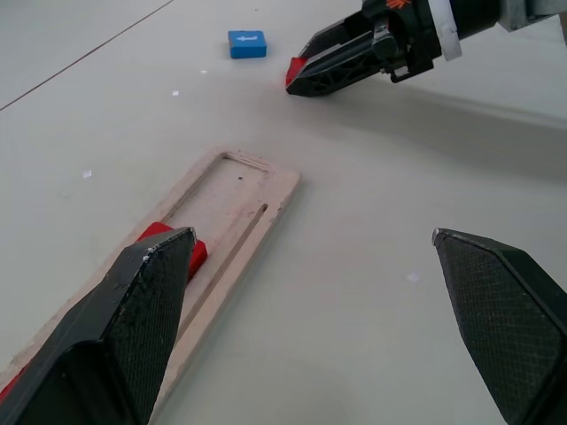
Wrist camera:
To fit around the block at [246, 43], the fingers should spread 0.03 m.
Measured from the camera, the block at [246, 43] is 0.28 m away.
